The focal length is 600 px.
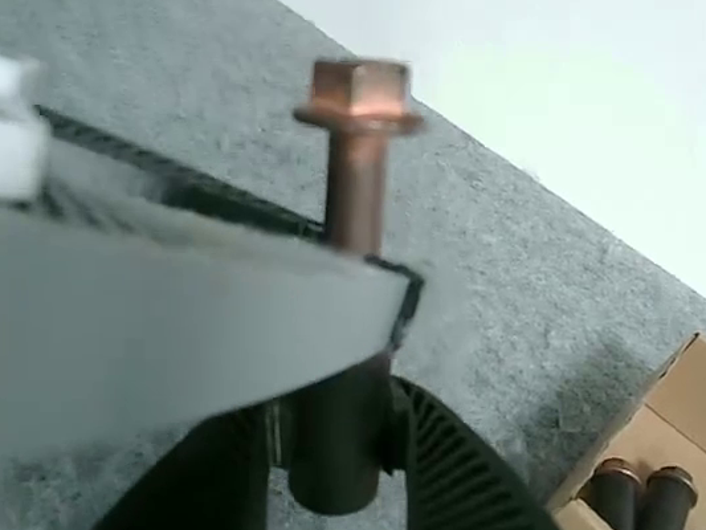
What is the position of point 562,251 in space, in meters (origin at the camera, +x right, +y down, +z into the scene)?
(0.142, -0.009, 0.402)

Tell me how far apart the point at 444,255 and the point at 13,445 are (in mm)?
314

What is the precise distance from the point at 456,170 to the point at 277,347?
38.3 centimetres

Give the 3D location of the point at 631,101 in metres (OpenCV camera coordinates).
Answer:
(0.193, -0.114, 0.412)

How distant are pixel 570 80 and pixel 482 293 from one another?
0.646 ft

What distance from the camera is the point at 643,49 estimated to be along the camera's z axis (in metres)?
0.397

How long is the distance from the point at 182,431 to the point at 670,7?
0.384 meters

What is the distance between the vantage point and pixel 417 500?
0.091m

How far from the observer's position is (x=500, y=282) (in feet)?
1.152

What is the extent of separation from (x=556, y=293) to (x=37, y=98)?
0.318 metres

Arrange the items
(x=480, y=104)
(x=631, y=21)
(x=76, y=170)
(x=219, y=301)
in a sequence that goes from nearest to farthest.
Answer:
(x=219, y=301), (x=76, y=170), (x=631, y=21), (x=480, y=104)

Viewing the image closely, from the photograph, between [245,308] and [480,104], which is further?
[480,104]

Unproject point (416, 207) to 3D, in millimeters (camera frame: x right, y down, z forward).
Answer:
(41, -37, 382)

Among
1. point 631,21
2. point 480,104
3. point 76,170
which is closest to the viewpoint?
point 76,170

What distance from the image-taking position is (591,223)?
0.445m

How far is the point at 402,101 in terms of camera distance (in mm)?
103

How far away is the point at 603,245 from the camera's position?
425mm

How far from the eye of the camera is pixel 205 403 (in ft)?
0.216

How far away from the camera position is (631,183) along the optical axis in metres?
0.429

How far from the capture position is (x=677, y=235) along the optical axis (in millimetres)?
420

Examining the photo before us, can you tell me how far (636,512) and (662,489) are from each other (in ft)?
0.065

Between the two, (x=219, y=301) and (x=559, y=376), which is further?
(x=559, y=376)

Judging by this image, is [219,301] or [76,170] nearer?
[219,301]
